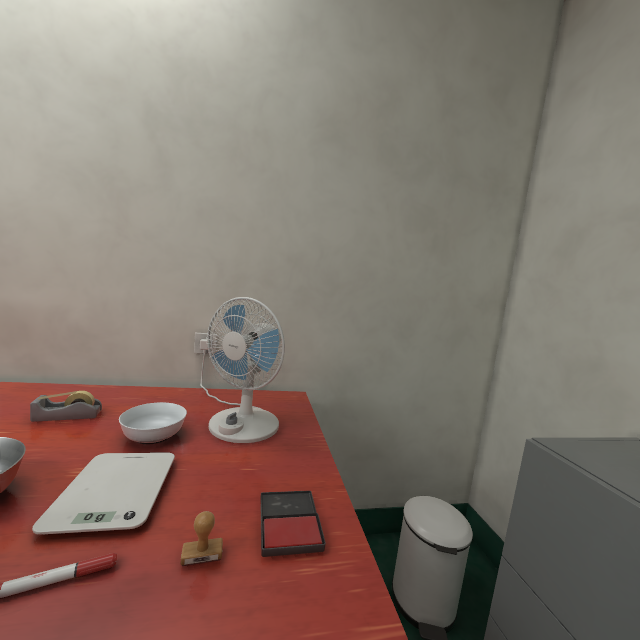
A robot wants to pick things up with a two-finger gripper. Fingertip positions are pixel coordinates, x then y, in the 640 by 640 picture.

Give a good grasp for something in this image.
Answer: [[182, 536], [223, 527]]

